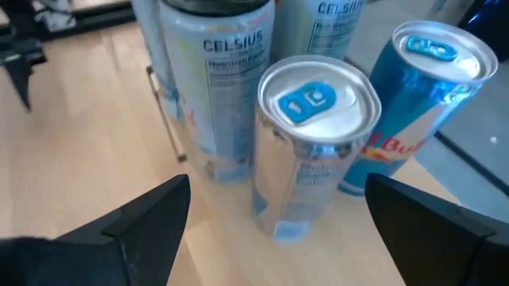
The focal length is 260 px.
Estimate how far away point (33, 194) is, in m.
0.36
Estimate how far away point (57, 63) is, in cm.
52.6
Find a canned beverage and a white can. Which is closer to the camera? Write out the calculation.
Canned beverage: pixel (319, 114), depth: about 10.8 cm
White can: pixel (149, 28), depth: about 18.7 cm
Depths: 10.8 < 18.7
Closer: canned beverage
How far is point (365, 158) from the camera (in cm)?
18.5
